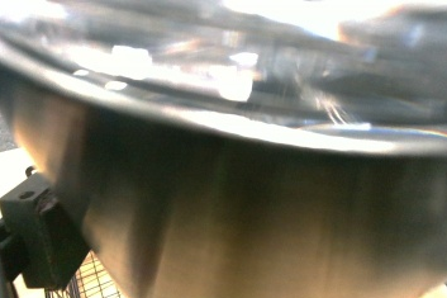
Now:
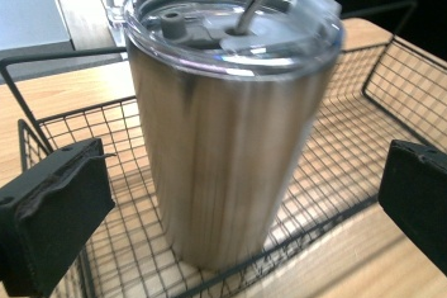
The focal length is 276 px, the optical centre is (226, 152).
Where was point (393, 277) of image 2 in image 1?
out of view
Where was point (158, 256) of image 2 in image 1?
out of view
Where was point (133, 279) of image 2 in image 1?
out of view
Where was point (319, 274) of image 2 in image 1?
out of view
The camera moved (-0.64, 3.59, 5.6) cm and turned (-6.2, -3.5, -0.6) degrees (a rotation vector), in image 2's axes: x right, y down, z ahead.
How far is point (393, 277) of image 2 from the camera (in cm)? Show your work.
Match in image 1: out of view, so can't triangulate
Depth ≈ 20.9 cm
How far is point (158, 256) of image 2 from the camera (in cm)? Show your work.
Match in image 1: out of view, so can't triangulate
Depth ≈ 20.5 cm
